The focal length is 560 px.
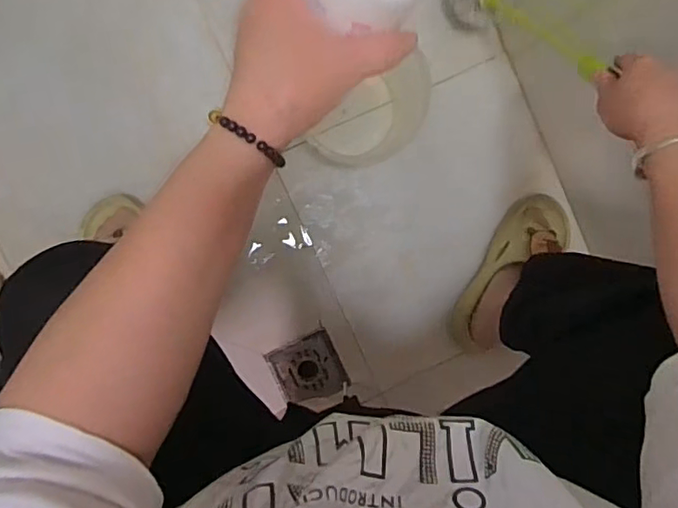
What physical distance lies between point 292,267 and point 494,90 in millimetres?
408

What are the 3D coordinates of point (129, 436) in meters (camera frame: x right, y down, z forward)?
(-0.116, 0.101, 0.307)

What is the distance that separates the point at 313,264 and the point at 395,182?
0.184m

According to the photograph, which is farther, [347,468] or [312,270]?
[312,270]

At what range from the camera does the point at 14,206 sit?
738 mm

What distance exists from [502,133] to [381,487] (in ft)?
2.210

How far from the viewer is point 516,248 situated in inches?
31.35

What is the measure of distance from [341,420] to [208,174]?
18.6cm

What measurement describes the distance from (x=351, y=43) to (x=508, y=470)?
0.249 m

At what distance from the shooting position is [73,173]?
72.9 cm

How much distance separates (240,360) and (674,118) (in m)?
0.611

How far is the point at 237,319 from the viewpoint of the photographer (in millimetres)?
805

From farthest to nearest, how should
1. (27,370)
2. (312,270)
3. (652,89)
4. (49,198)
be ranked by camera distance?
1. (312,270)
2. (49,198)
3. (652,89)
4. (27,370)

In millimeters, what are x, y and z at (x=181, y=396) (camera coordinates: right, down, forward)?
(-98, 88, 345)

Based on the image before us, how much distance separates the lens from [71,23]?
0.747 meters

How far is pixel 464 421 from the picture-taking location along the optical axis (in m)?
0.339

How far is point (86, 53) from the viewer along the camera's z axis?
741mm

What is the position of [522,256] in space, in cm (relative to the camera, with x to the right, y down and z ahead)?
(26.1, 0.3, 79.0)

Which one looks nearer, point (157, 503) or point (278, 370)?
point (157, 503)

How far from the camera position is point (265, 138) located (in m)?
0.296

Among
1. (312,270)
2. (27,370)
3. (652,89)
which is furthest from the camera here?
(312,270)

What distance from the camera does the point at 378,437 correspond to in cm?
31.8

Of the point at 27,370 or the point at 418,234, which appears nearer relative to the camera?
the point at 27,370
